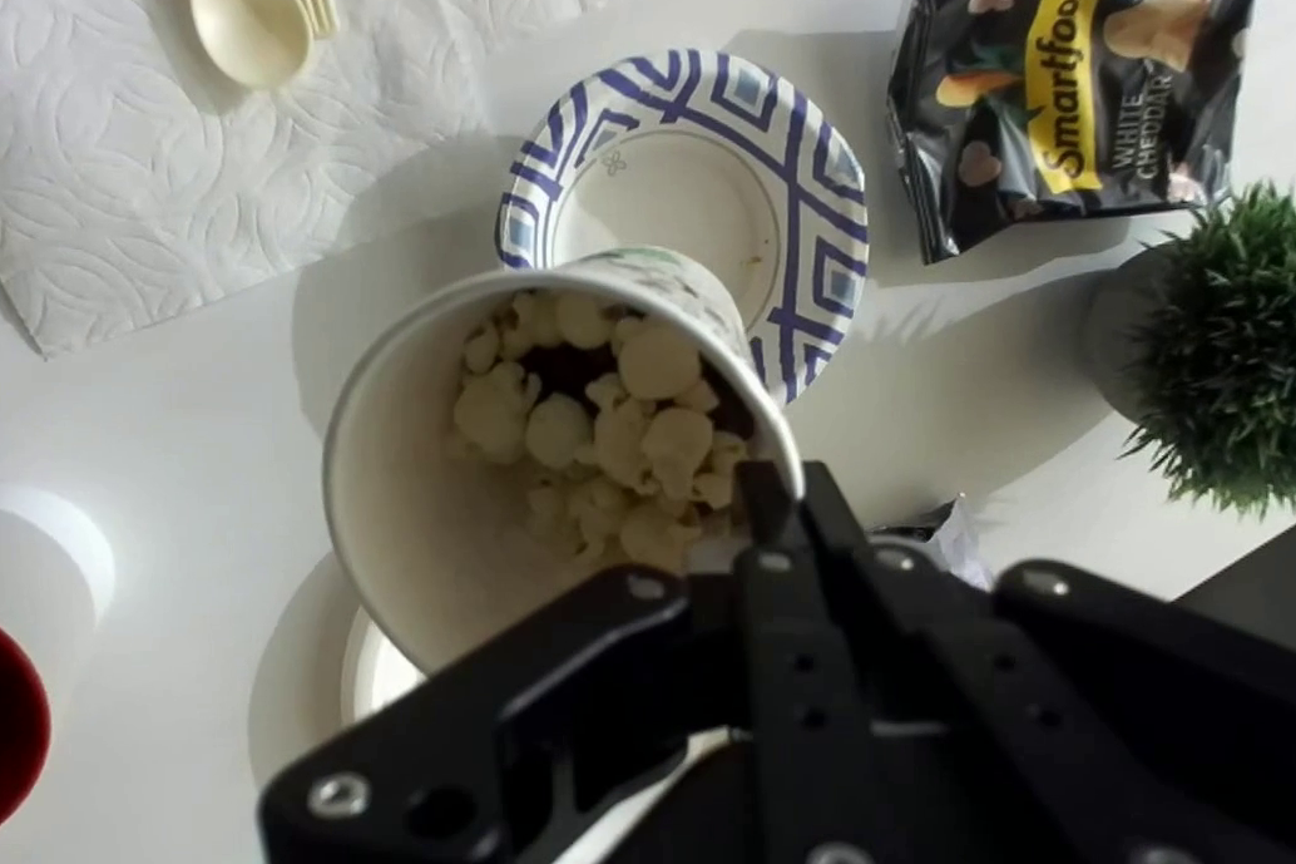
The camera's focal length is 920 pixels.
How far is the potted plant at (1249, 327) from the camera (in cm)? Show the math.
Actual size ~ 12.9 cm
Opposite edges: (1249, 189), (1249, 511)
Apparent size = 511 - 189 = 322 px
Depth = focal length * actual size / apparent size = 920 * 12.9 / 322 = 36.9 cm
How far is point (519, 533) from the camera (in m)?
0.210
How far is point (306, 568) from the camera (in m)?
0.377
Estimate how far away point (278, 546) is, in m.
0.372
